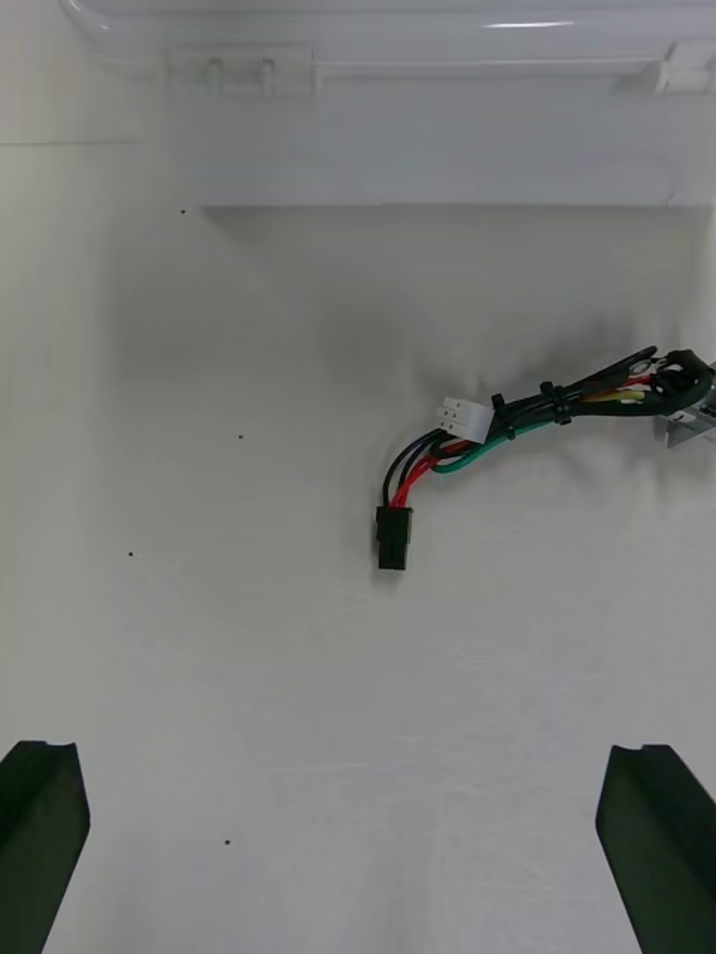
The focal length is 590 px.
the black plug tip-to-tip length:
25 millimeters
the black plug depth estimate:
238 millimeters
